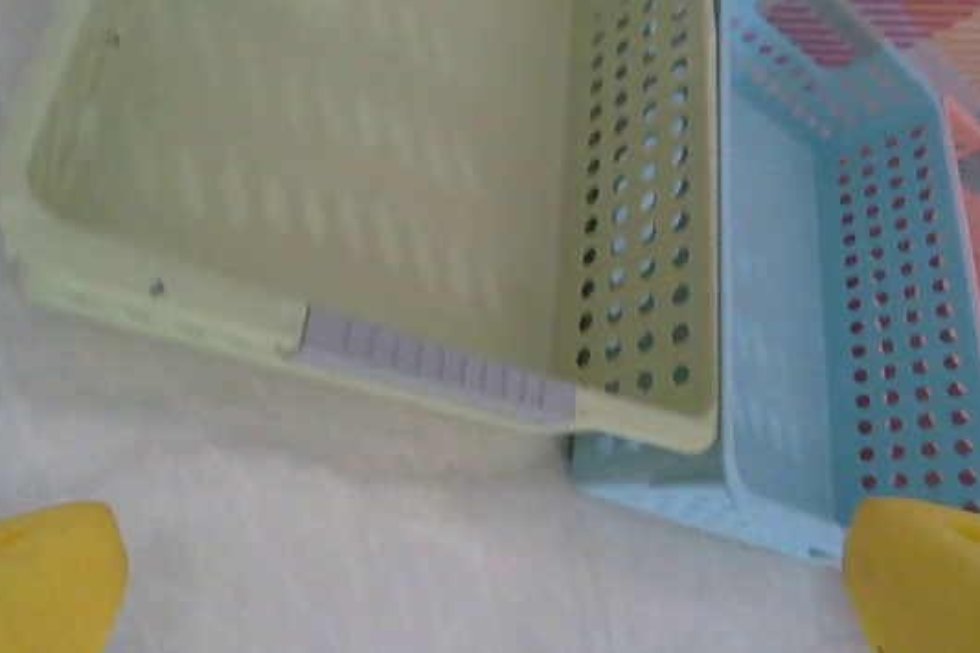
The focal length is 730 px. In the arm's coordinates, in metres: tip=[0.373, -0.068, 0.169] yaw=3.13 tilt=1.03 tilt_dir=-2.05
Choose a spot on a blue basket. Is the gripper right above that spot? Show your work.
Blue basket: pixel (819, 300)
Where the gripper would land: (163, 565)
Error right in the picture: about 0.355 m
Error up in the picture: about 0.152 m
Picture right, in the arm's axes = (cos(yaw), sin(yaw)) = (cos(3.13), sin(3.13)) = (-1.000, 0.012)
Picture up, in the arm's axes = (-sin(yaw), cos(yaw)) = (-0.012, -1.000)
Move = error right * picture right + error up * picture up = 0.355 * (-1.000, 0.012) + 0.152 * (-0.012, -1.000) = (-0.357, -0.148) m
New position = tip + move = (0.373, -0.068) + (-0.357, -0.148) = (0.016, -0.216) m
Length of the move = sqrt((-0.357)^2 + (-0.148)^2) = 0.386 m
Lined up (within 0.02 m)? 0.386 >= 0.02, so no
